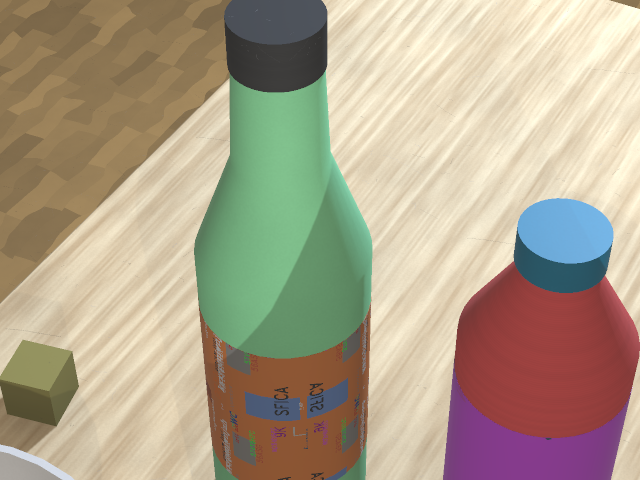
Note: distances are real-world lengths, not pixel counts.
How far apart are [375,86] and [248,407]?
31.4 cm

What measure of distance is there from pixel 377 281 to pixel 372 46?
187 mm

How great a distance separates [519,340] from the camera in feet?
1.453

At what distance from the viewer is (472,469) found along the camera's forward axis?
0.486 m

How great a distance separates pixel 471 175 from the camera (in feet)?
2.293

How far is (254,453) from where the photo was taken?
496 mm

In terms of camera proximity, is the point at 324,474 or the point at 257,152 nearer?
the point at 257,152

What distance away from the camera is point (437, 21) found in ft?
2.616

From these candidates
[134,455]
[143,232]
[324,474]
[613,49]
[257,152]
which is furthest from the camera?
[613,49]

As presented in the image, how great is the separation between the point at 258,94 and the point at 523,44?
407mm

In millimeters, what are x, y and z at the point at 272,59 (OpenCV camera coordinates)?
(-14, -51, 392)

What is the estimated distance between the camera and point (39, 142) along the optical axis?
185.9 cm

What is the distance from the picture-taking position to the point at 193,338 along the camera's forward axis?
619 mm

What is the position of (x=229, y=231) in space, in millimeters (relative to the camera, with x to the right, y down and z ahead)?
(-29, -3, 437)

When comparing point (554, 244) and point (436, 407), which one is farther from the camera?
point (436, 407)

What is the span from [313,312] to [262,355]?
26 millimetres

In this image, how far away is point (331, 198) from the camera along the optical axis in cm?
43.5
